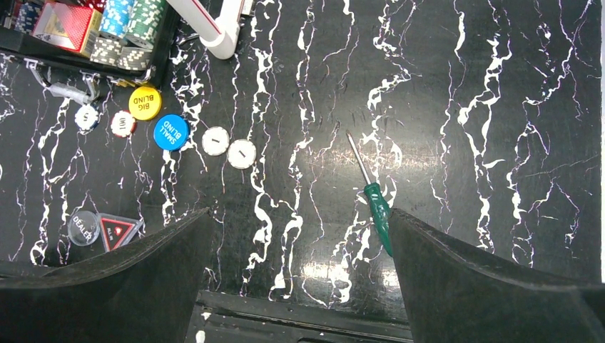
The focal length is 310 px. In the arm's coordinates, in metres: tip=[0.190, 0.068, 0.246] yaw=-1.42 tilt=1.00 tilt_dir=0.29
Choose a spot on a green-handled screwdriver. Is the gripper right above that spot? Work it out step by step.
Green-handled screwdriver: pixel (379, 206)
Where the gripper would land: (339, 210)
Error right in the picture ≈ 0.047 m
Error up in the picture ≈ 0.004 m
Picture right, in the arm's axes = (cos(yaw), sin(yaw)) = (cos(-1.42), sin(-1.42)) = (0.150, -0.989)
Picture up, in the arm's axes = (-sin(yaw), cos(yaw)) = (0.989, 0.150)
Move = error right · picture right + error up · picture up = 0.047 · (0.150, -0.989) + 0.004 · (0.989, 0.150) = (0.011, -0.046) m
Target = tip + move = (0.190, 0.068) + (0.011, -0.046) = (0.201, 0.022) m
Distance to move = √(0.011² + (-0.046)²) = 0.047 m
Lined up (within 0.02 m)? 0.047 ≥ 0.02, so no
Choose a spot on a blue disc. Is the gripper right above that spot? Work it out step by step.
Blue disc: pixel (170, 132)
Where the gripper would land: (339, 210)
Error right in the picture ≈ -0.229 m
Error up in the picture ≈ 0.108 m
Picture right, in the arm's axes = (cos(yaw), sin(yaw)) = (cos(-1.42), sin(-1.42)) = (0.150, -0.989)
Picture up, in the arm's axes = (-sin(yaw), cos(yaw)) = (0.989, 0.150)
Move = error right · picture right + error up · picture up = -0.229 · (0.150, -0.989) + 0.108 · (0.989, 0.150) = (0.072, 0.243) m
Target = tip + move = (0.190, 0.068) + (0.072, 0.243) = (0.262, 0.311) m
Distance to move = √(0.072² + 0.243²) = 0.253 m
Lined up (within 0.02 m)? 0.253 ≥ 0.02, so no
